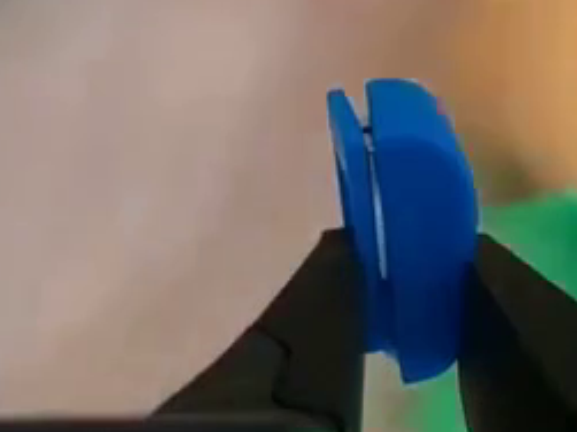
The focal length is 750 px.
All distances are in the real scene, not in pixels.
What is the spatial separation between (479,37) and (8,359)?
0.199 m

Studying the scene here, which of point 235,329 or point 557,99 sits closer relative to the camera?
point 235,329

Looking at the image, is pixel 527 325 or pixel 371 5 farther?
pixel 371 5

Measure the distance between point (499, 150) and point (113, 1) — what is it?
152 mm

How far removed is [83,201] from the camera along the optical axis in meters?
0.245

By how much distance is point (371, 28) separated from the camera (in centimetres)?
26.6

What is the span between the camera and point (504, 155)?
28.5cm

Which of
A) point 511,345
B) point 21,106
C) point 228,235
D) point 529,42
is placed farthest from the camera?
point 529,42

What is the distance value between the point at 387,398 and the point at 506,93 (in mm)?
125

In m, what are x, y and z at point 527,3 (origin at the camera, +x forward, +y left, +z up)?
(0.281, -0.094, 0.084)

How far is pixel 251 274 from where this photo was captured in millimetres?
265

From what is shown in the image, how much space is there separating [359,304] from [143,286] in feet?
0.591

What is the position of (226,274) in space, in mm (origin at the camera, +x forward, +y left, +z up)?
(262, 21, -20)

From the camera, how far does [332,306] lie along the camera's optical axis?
8.0 centimetres

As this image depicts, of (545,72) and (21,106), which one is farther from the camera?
(545,72)

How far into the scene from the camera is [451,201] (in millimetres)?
90

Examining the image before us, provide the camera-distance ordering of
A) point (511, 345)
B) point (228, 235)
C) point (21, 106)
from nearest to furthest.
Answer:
1. point (511, 345)
2. point (21, 106)
3. point (228, 235)

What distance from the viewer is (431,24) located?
0.889 feet

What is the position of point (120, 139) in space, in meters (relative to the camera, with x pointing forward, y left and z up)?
(0.246, 0.054, 0.026)

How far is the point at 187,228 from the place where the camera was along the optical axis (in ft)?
0.841

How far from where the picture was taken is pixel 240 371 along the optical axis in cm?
6.7

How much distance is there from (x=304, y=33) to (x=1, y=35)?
98 mm

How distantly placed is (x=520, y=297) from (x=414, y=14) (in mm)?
206
